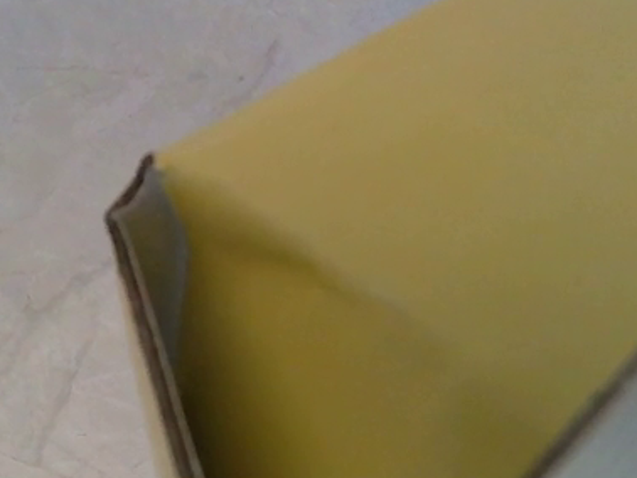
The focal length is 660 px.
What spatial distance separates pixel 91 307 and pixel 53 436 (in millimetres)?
65

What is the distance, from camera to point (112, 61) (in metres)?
0.347

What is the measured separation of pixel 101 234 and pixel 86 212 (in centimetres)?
1.3

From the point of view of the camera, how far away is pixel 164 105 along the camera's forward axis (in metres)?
0.368

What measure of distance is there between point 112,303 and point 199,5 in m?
0.189

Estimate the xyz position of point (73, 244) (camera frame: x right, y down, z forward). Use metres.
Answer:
(-0.120, 0.002, 0.314)

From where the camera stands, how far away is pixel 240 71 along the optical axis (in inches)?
16.30

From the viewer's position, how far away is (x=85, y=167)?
1.069ft

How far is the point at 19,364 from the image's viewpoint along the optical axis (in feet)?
0.932

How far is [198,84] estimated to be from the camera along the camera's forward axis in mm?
388

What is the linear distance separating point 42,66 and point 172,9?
0.312 feet

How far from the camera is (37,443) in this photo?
0.284 m

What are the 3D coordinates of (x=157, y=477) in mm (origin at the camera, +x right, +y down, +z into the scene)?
(-83, 124, 326)

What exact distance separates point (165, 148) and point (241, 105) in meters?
0.068

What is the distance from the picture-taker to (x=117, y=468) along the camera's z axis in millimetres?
310

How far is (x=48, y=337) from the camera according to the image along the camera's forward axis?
0.296 metres

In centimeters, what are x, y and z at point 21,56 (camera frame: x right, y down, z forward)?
(-14.3, -8.9, 31.0)
